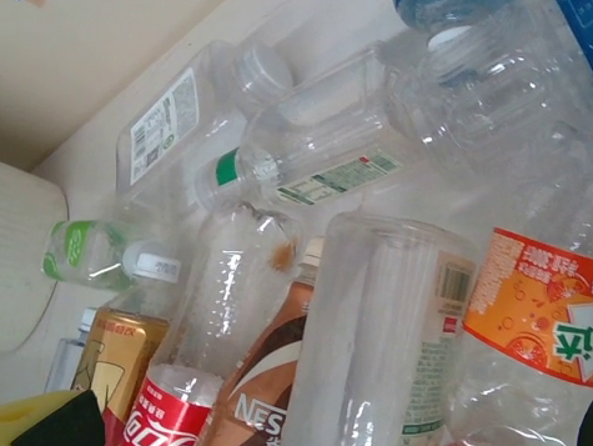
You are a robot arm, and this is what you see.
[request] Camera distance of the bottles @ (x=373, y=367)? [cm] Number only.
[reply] 19.2
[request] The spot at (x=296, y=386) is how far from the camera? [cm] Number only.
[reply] 21.6
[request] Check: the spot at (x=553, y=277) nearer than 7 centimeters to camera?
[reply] no
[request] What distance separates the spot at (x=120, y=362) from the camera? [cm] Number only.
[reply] 32.2
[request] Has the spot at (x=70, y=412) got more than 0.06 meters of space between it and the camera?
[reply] yes
